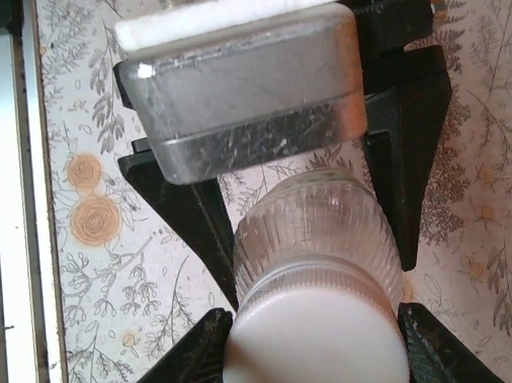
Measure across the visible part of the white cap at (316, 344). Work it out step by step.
Real size ≈ 3.2 cm
Edges: (227, 344), (404, 344)
Apparent size = 404 - 227 = 177 px
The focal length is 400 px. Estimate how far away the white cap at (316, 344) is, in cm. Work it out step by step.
Distance = focal length × real size / apparent size = 400 × 3.2 / 177 = 7.2 cm
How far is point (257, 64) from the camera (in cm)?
6.5
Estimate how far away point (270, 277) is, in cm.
8.7
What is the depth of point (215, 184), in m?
0.13
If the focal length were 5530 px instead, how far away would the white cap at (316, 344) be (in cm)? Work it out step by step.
Distance = focal length × real size / apparent size = 5530 × 3.2 / 177 = 100.0 cm
